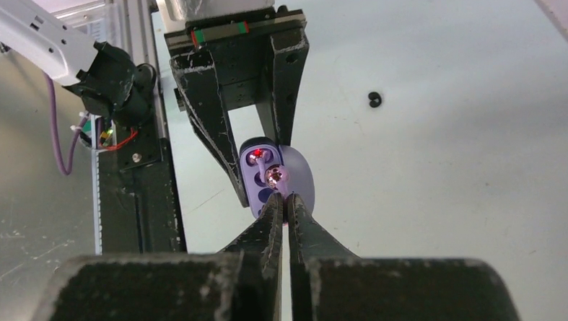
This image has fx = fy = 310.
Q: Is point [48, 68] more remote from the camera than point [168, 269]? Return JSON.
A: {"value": true}
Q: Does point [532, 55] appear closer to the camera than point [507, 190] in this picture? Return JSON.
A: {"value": false}
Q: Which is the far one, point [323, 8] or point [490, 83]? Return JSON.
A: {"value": "point [323, 8]"}
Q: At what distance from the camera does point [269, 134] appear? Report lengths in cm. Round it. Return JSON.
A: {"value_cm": 22}
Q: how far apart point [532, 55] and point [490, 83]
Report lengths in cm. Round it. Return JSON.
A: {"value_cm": 10}
